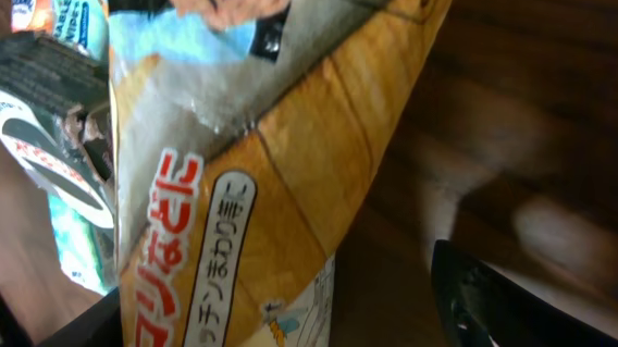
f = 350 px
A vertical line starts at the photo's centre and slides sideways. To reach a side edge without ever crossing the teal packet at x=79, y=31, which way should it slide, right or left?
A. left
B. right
B

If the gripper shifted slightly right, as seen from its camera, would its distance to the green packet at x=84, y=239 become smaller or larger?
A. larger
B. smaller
A

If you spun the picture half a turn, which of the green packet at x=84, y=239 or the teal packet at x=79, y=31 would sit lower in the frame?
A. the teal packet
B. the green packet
A

